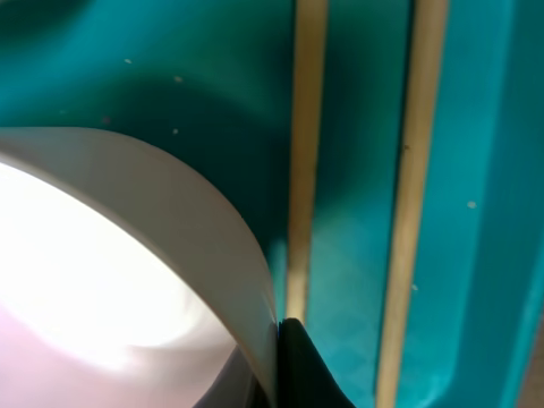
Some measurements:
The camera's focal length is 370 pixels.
what depth is pixel (x=354, y=189) at
I need it in centimeters. Digits only.
Answer: 10.8
Depth-wise, pixel (x=518, y=285) or pixel (x=317, y=305): which comes first?
Answer: pixel (x=518, y=285)
How far is pixel (x=368, y=169) from where the picture was taken? I need it in centimeters. Digits only.
Answer: 10.5
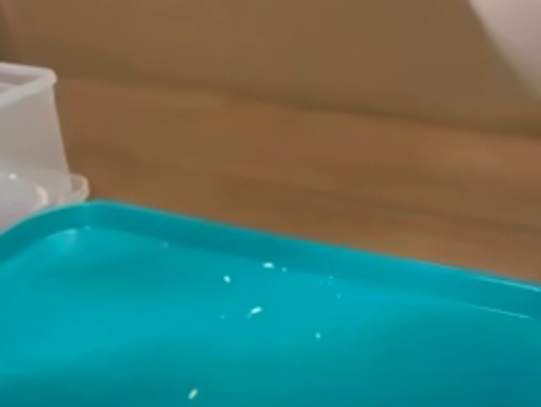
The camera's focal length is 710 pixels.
what depth is pixel (x=153, y=323) at
I need it in centimeters. Digits only.
Answer: 43.4
Depth-wise, pixel (x=55, y=1) or pixel (x=192, y=273): which comes first?
Answer: pixel (x=192, y=273)
How far is pixel (x=133, y=231) from where the picture was taken? I need it in centimeters. Digits only.
Answer: 53.7
